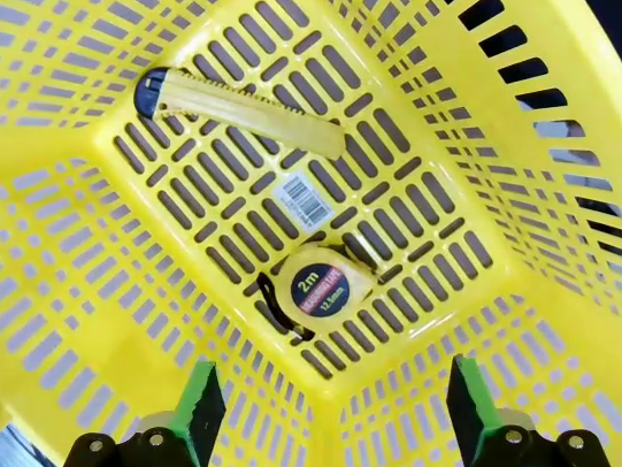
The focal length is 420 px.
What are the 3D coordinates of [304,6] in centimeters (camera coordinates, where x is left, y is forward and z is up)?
(0.6, 24.6, 14.9)

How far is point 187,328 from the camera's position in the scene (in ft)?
0.843

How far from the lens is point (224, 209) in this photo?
0.288 meters

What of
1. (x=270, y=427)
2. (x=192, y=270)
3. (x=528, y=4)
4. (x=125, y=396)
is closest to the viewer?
(x=528, y=4)

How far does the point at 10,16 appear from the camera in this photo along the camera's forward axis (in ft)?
0.414

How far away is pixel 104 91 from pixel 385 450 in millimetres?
296

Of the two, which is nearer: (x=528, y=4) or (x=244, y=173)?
(x=528, y=4)

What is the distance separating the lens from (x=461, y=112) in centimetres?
19.2

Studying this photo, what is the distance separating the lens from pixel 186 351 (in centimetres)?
24.3

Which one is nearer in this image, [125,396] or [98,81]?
[125,396]

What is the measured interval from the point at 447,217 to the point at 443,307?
70 mm

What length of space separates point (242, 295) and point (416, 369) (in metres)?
0.140

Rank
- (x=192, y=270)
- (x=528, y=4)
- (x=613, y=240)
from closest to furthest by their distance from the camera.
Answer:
(x=528, y=4) → (x=613, y=240) → (x=192, y=270)

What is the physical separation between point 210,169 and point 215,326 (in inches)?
4.28

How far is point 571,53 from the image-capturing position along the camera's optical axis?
9.2 centimetres

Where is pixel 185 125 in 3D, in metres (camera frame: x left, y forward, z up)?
(0.087, 0.272, 0.074)

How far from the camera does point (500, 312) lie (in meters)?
0.270

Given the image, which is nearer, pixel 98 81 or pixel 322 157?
pixel 98 81

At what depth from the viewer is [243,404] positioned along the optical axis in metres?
0.252

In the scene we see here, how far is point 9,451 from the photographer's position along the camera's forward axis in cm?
60.6

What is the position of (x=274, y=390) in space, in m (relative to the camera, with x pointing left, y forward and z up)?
(0.027, 0.287, -0.113)

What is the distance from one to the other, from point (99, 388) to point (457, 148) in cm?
23.8

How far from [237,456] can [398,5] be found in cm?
25.1
